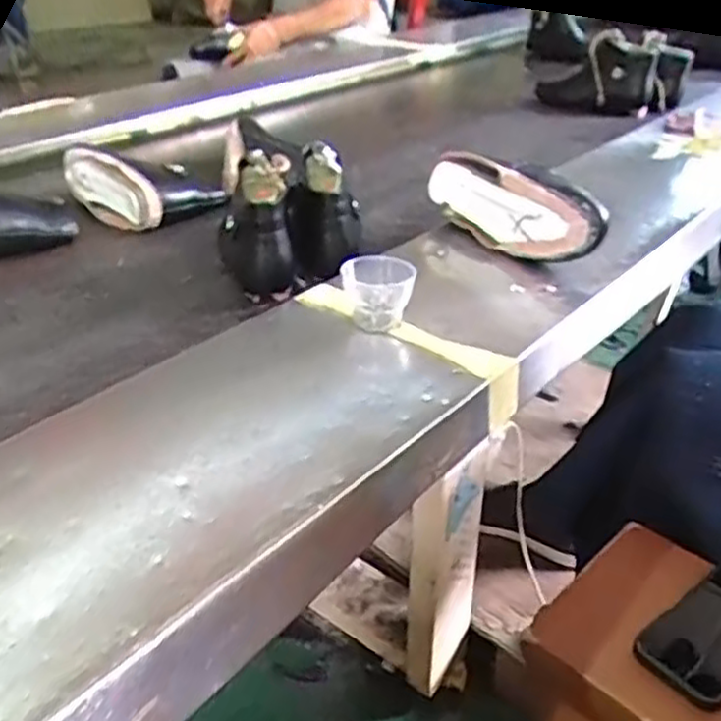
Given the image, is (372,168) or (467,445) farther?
(372,168)

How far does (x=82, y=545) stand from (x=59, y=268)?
0.482 meters

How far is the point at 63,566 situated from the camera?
0.442 metres

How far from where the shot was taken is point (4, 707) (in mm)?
367

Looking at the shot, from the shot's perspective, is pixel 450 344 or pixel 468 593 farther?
pixel 468 593

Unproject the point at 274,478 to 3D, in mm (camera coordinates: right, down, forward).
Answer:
(-58, 80, 512)

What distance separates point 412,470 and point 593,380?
3.726 ft

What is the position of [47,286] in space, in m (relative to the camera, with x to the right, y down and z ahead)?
(-0.336, -0.080, 0.811)

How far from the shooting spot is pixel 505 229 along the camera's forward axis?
799 millimetres

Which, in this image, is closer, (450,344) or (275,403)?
(275,403)

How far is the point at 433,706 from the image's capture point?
107.6 centimetres

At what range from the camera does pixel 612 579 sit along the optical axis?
2.326 feet

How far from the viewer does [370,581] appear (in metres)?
1.175

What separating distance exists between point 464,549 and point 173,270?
20.05 inches

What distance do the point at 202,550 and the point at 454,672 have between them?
754 millimetres

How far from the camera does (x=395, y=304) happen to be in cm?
66.7

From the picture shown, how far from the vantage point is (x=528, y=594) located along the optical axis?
1092 millimetres

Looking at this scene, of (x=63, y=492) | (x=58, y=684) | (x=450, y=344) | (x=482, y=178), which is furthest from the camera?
(x=482, y=178)

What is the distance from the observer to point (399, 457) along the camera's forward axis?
522mm

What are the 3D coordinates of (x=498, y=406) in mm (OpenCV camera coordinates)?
(114, 38, 622)

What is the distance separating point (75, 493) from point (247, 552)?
12.5cm

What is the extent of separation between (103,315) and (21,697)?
18.24 inches

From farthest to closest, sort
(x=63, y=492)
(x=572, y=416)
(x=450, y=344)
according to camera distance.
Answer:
(x=572, y=416), (x=450, y=344), (x=63, y=492)
